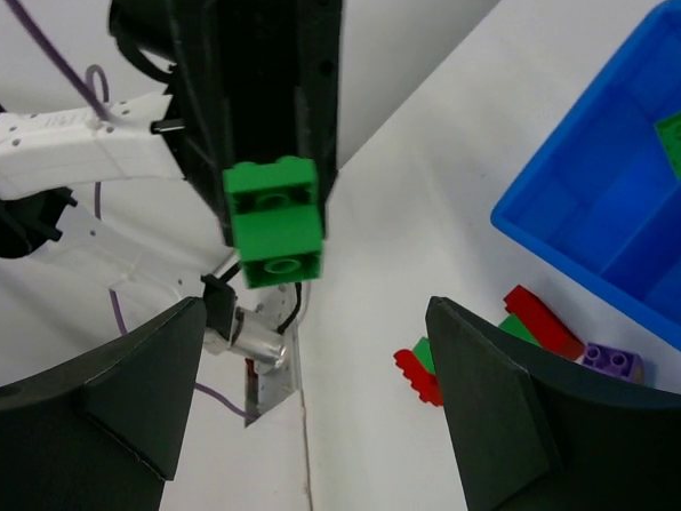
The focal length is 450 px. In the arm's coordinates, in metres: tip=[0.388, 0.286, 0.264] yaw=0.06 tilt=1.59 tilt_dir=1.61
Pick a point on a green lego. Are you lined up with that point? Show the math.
Green lego: at (275, 222)
Going straight down, the gripper lands at: (643, 466)
Offset right in the picture ≈ -0.004 m
Offset up in the picture ≈ 0.032 m
Picture right, in the arm's axes = (cos(yaw), sin(yaw)) = (cos(0.06), sin(0.06)) = (0.998, 0.060)
Picture up, in the arm's axes = (-sin(yaw), cos(yaw)) = (-0.060, 0.998)
Move = offset right · picture right + offset up · picture up = -0.004 · (0.998, 0.060) + 0.032 · (-0.060, 0.998) = (-0.006, 0.032) m
Goal = tip + move = (0.388, 0.286) + (-0.006, 0.032) = (0.382, 0.318) m
Distance to move = √((-0.006)² + 0.032²) = 0.033 m
Lined up (within 0.02 m)? 0.033 ≥ 0.02, so no
